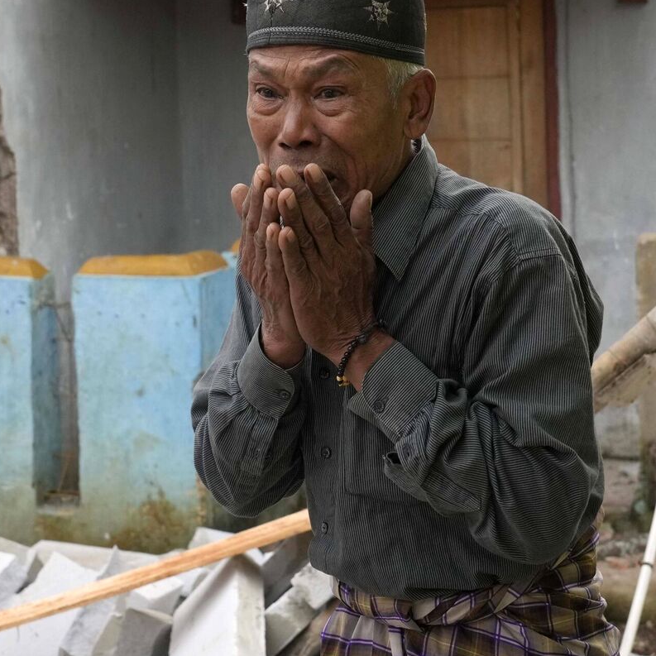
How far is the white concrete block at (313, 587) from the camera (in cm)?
414.8
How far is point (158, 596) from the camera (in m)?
4.656
